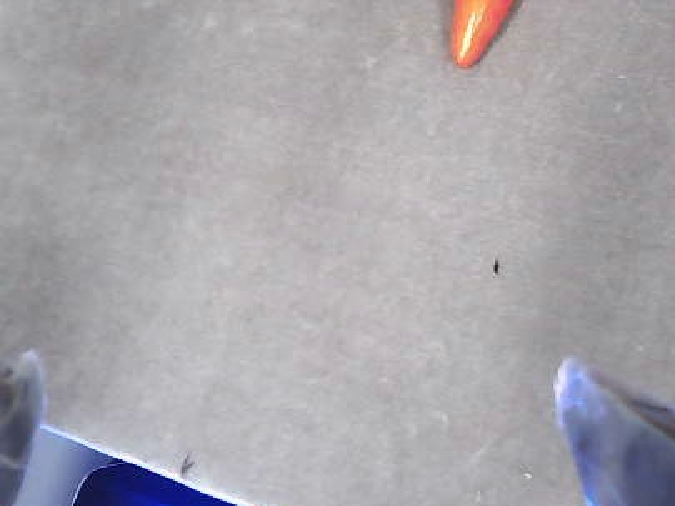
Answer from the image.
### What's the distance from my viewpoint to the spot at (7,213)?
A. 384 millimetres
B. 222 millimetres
A

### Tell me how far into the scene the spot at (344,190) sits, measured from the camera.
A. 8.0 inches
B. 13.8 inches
B

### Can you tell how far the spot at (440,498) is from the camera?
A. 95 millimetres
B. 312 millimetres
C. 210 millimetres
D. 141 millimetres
B

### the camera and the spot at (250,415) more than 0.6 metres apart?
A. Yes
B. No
B

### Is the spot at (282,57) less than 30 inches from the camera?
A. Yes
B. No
A

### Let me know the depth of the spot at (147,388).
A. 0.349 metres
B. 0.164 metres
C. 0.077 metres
A

